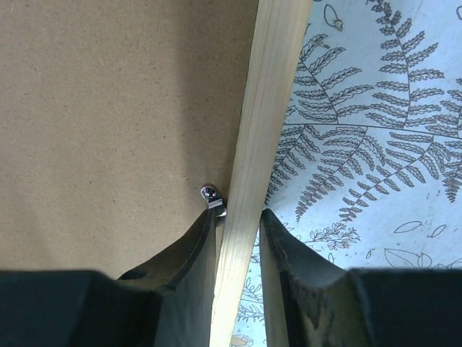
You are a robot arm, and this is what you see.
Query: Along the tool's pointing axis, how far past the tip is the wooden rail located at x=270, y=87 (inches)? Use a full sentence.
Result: To be level with the wooden rail located at x=270, y=87, the gripper must still advance 0.6 inches.
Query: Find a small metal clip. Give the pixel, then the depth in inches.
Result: x=213, y=196, 5.7 inches
